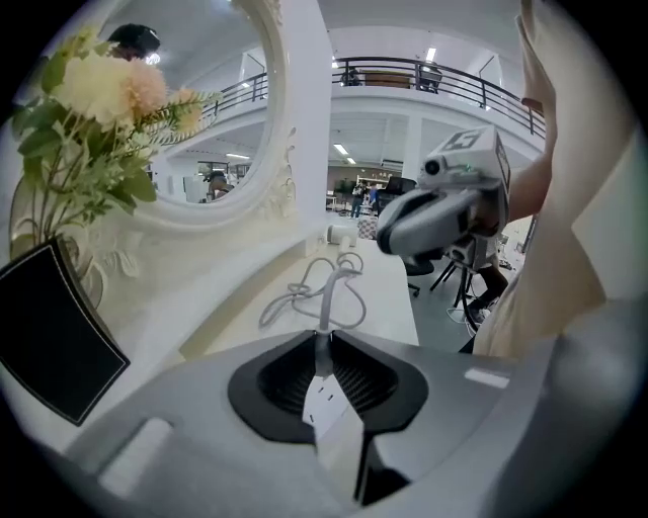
Of the two, the point at (319, 398) and the point at (338, 146), the one nearest the camera is the point at (319, 398).
Of the two, the point at (268, 219) and the point at (340, 146), the one nearest the camera is the point at (268, 219).
Of the two, the point at (370, 145) and the point at (418, 318), the one nearest the camera is the point at (418, 318).
Seen from the camera, the point at (223, 242) lies at a depth of 0.28m.
